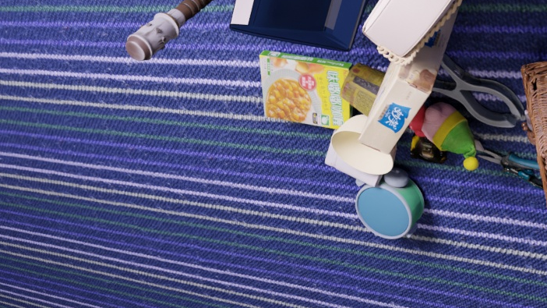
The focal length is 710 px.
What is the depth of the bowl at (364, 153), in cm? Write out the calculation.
Edge pixels: (347, 120), (382, 175)
Actual size ≈ 11.4 cm
Size in pixels = √((382 − 347)² + (175 − 120)²) = 65 px
Distance from the camera = focal length × actual size / size in pixels = 710 × 11.4 / 65 = 124.5 cm
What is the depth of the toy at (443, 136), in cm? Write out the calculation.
Edge pixels: (409, 127), (478, 160)
Actual size ≈ 12.6 cm
Size in pixels = √((478 − 409)² + (160 − 127)²) = 76 px
Distance from the camera = focal length × actual size / size in pixels = 710 × 12.6 / 76 = 117.7 cm
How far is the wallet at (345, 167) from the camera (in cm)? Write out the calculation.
Edge pixels: (325, 153), (377, 185)
Actual size ≈ 11.4 cm
Size in pixels = √((377 − 325)² + (185 − 153)²) = 61 px
Distance from the camera = focal length × actual size / size in pixels = 710 × 11.4 / 61 = 132.7 cm
